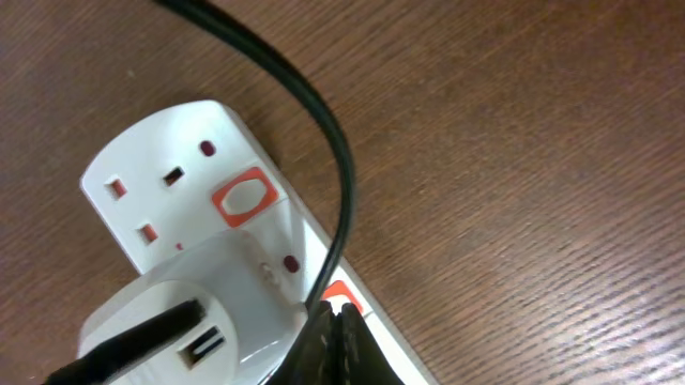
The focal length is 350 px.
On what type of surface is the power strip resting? A brown wood-grain surface.
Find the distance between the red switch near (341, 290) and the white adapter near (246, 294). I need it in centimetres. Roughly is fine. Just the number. 4
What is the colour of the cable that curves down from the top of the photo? The cable is black.
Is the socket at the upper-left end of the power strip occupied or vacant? The socket at the upper-left end is vacant.
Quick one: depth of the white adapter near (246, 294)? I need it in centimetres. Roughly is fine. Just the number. 10
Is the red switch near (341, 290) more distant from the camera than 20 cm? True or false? false
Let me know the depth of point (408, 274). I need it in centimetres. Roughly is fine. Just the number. 15
